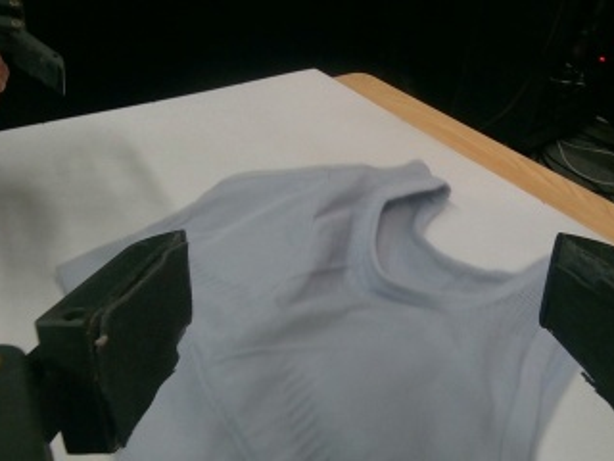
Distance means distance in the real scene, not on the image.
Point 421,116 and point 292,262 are 38.7 cm apart.
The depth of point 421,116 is 57.8 cm.
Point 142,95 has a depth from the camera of 77.2 cm.
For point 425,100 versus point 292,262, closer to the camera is point 292,262.
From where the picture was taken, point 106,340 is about 6.4 cm away.
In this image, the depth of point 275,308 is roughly 25.9 cm.
